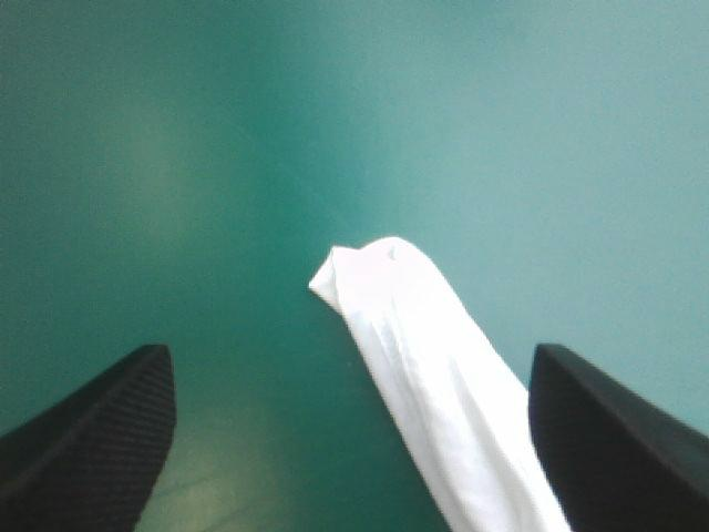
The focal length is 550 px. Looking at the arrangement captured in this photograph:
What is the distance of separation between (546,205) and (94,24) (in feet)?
0.727

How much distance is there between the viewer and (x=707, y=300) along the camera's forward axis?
19.5 cm

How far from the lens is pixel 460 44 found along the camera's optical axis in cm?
23.1

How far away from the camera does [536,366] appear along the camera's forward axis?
0.380 feet

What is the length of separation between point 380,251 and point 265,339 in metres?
0.058

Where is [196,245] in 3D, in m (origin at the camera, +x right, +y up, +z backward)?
(-0.064, -0.003, -0.230)

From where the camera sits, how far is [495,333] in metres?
0.203

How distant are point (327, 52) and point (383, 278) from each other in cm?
10.5

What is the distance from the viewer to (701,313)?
0.636ft

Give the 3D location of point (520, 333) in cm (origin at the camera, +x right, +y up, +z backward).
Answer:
(6.2, -3.5, -20.2)

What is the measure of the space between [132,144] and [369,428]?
0.159 m

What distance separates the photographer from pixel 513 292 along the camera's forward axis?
206 millimetres

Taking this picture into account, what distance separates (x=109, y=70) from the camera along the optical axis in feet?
0.838

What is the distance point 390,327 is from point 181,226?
101 mm

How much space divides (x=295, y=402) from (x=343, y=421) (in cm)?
2.0

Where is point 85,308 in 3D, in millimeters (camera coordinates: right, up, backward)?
(-110, -29, -231)

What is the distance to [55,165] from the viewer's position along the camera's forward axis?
9.77 inches

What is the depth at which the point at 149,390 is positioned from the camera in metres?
0.106
